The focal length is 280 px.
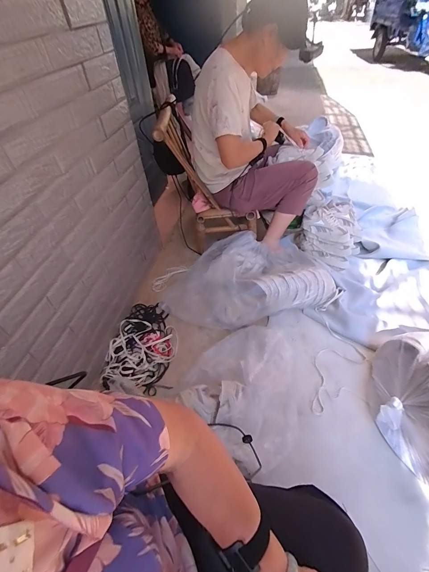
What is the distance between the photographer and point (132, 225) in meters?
1.08

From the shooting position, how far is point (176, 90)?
2.33 m

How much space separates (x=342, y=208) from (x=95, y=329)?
46.67 inches

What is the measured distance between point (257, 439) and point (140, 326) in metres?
0.60

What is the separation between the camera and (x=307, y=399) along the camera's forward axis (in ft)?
2.96

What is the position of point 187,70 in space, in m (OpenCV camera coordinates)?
(-0.227, -1.808, 2.334)

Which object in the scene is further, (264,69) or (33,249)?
(264,69)

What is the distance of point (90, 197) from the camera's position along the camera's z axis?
2.702 ft

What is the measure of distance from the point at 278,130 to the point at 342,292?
2.375 feet

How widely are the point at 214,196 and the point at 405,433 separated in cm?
104.5

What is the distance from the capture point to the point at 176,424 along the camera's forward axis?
0.32 metres

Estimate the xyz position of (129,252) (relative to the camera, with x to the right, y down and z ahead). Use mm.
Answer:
(-333, -131, 1094)

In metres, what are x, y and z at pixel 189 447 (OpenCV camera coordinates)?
(-0.027, 0.177, 0.305)

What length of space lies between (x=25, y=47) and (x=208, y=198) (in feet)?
2.40

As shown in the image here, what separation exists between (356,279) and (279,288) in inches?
16.63

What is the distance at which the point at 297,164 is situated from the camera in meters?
1.16

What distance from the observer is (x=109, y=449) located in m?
0.22

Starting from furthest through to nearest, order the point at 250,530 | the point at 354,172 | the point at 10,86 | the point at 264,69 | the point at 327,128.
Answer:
1. the point at 354,172
2. the point at 327,128
3. the point at 264,69
4. the point at 10,86
5. the point at 250,530

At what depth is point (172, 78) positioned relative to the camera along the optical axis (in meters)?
2.35

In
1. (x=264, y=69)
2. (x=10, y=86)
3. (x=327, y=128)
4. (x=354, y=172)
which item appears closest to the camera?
(x=10, y=86)

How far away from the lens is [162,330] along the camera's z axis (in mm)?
1102

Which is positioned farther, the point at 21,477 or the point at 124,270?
the point at 124,270
